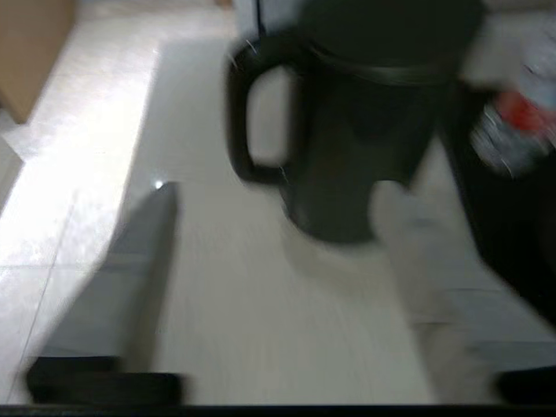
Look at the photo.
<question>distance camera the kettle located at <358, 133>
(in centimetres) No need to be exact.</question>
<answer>29 centimetres</answer>
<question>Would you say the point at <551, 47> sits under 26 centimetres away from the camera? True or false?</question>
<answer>false</answer>
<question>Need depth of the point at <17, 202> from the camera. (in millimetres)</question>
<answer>1540 millimetres</answer>
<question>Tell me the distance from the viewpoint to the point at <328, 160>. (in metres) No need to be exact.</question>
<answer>0.32 metres</answer>
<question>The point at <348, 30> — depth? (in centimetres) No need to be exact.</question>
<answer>27 centimetres</answer>
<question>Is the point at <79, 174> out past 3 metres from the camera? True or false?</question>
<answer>false</answer>
